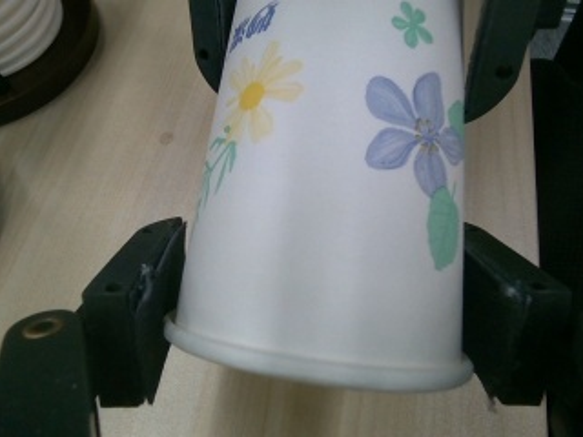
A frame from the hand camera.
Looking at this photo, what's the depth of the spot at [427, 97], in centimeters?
approx. 6.4 centimeters
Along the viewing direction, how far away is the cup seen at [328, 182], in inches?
approx. 2.3 inches
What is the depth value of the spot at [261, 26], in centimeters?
approx. 6.9 centimeters
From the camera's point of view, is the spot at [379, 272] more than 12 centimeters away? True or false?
false
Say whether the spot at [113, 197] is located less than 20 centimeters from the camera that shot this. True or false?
true
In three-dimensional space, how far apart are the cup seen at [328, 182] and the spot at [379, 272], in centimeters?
approx. 1.4 centimeters
